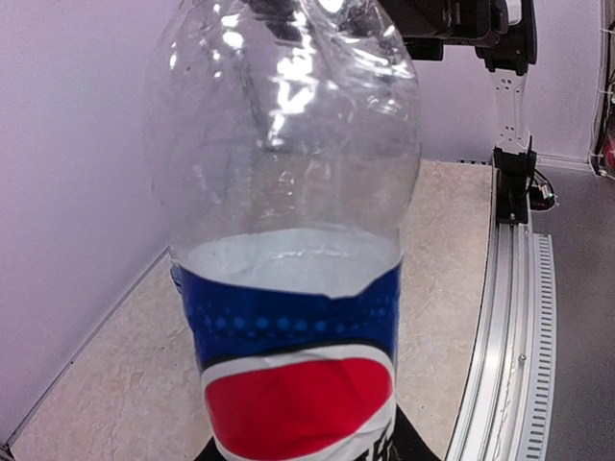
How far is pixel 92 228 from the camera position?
638mm

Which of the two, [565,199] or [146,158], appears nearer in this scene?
[565,199]

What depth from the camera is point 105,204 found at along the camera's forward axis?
661mm

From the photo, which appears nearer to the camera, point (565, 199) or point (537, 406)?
point (537, 406)

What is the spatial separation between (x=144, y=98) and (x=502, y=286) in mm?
852

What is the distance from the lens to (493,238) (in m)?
0.584

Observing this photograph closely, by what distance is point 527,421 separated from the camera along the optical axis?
322 mm

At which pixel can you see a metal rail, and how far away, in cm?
[500,336], 42.8 cm

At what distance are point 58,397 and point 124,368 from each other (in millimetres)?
186

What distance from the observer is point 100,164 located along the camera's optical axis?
638mm

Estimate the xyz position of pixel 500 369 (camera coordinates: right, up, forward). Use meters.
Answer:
(0.265, -0.191, 0.391)

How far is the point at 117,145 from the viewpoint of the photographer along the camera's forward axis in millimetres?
670

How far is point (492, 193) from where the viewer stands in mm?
686

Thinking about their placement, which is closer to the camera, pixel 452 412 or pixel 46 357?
pixel 452 412

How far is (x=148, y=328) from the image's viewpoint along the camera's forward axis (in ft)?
2.000

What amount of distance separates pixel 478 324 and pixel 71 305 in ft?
2.570

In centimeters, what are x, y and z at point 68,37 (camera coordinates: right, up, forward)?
(-49.8, 40.1, 49.9)

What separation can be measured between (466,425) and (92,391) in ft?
2.083
